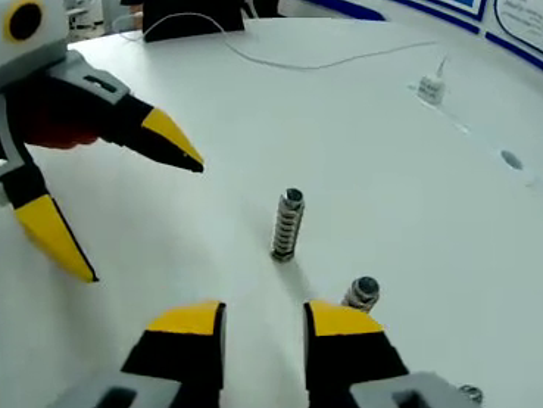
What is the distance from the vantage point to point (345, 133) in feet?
1.100

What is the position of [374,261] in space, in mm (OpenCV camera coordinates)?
(75, 44, 217)

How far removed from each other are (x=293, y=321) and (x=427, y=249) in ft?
0.406

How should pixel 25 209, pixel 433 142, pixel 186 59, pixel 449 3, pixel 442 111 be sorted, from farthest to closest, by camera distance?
pixel 449 3 > pixel 186 59 > pixel 442 111 > pixel 433 142 > pixel 25 209

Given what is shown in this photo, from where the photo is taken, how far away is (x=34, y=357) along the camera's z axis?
0.439 ft

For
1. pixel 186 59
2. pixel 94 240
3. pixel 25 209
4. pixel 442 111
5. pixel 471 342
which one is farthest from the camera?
pixel 186 59

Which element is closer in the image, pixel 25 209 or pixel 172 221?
pixel 25 209

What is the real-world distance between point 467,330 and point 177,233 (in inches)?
8.72

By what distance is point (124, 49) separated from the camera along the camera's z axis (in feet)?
1.667

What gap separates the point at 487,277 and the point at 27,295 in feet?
1.138

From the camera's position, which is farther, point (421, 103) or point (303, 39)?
point (303, 39)

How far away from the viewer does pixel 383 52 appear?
59.3 centimetres

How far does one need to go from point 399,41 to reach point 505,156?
51.6cm

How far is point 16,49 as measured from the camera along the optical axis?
11.2 cm

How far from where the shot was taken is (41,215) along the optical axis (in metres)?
0.116

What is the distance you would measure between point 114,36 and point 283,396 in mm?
752

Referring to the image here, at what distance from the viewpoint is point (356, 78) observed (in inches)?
18.02

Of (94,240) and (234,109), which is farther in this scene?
(234,109)

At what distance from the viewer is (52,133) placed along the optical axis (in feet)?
0.569

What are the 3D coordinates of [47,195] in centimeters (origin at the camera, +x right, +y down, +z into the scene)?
(-10.7, 0.0, 12.1)

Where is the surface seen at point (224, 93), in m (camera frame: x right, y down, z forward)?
(-0.062, -0.143, 0.383)

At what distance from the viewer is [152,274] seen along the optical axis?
194mm

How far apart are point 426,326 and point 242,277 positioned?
0.422ft
